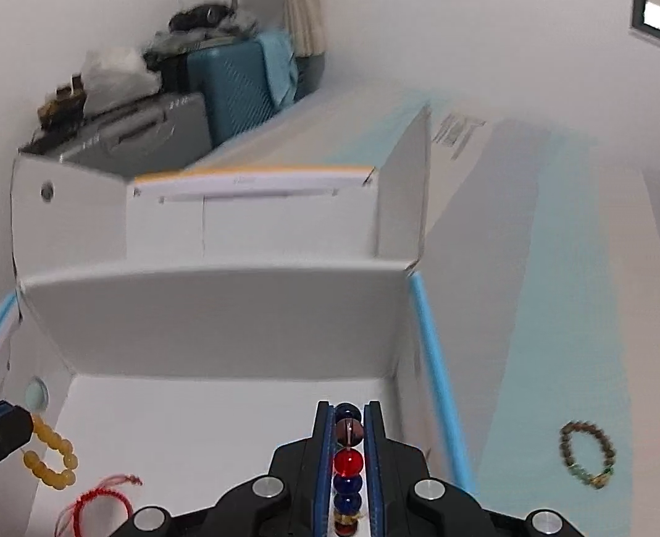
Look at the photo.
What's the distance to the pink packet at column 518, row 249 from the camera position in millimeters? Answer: no pink packet in this image
Looking at this photo, what's the depth of pixel column 347, row 432 in millimeters? Answer: 104 mm
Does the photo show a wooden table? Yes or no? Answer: no
